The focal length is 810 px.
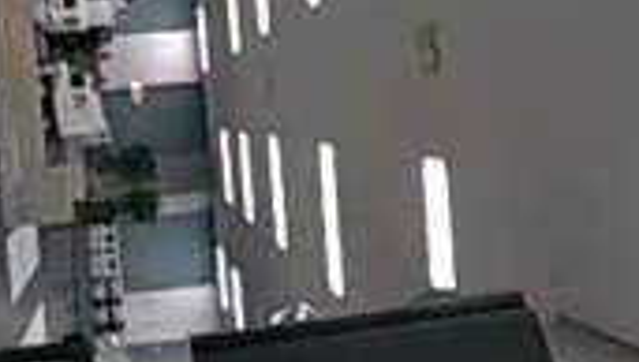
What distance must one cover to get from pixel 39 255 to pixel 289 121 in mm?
2968

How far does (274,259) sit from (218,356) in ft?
25.955

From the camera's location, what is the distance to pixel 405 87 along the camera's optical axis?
483.6 centimetres

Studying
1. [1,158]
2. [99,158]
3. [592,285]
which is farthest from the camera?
[99,158]

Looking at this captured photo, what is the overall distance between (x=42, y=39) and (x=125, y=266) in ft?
22.454

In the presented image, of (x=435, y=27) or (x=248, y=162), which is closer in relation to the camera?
(x=435, y=27)

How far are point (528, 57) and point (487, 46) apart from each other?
36.8 centimetres

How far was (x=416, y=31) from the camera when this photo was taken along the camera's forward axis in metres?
4.527

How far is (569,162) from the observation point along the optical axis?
124.51 inches

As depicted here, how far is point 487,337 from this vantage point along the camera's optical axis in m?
1.736

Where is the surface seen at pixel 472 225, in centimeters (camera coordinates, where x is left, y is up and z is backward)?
(-72.5, -21.3, -408.2)

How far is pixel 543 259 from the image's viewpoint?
343.5cm

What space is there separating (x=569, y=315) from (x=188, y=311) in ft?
42.069

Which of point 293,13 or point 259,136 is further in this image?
point 259,136

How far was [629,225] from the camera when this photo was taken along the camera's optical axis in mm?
2847

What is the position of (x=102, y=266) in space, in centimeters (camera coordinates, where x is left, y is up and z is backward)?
(408.5, -161.5, -1496.4)

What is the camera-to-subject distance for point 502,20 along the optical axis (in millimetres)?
3569

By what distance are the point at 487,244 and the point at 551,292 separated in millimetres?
566

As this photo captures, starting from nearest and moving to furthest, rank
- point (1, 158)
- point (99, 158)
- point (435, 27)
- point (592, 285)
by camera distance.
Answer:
point (592, 285)
point (435, 27)
point (1, 158)
point (99, 158)

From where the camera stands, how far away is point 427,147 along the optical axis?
15.003 feet

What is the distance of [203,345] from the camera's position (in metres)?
1.629

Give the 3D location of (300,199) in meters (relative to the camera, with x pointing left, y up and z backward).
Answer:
(0.202, -0.171, -7.761)

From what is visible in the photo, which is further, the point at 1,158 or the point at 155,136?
the point at 155,136
